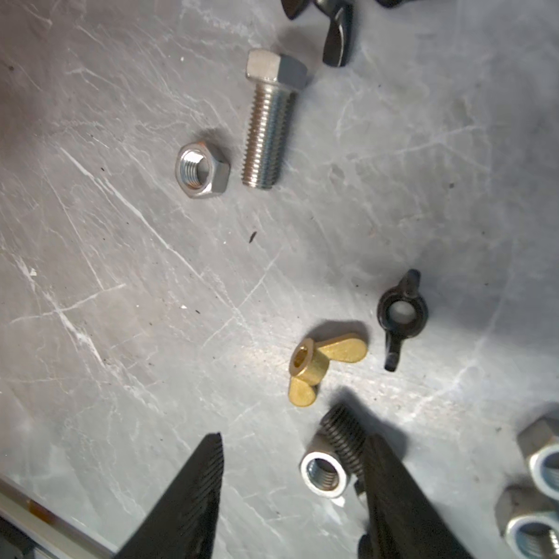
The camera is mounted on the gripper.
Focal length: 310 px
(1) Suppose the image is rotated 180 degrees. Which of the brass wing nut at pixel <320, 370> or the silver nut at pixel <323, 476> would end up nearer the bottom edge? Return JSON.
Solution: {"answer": "the brass wing nut"}
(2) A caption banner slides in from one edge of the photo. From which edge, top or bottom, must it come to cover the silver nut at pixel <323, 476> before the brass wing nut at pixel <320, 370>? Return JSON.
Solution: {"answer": "bottom"}
